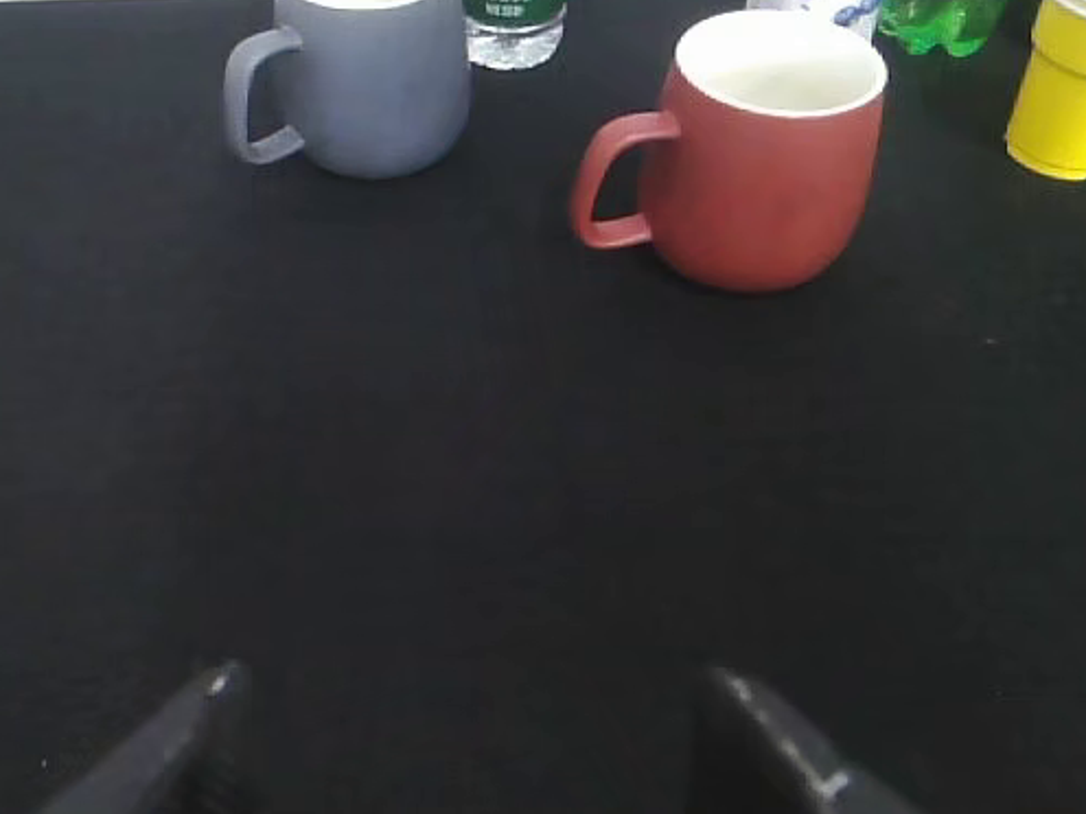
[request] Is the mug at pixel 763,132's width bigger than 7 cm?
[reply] Yes
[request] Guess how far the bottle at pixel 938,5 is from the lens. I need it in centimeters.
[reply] 56.3
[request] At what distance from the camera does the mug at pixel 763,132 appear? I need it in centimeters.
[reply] 39.0
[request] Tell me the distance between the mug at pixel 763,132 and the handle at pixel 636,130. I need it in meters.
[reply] 0.049
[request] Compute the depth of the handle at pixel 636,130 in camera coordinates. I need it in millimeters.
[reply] 415
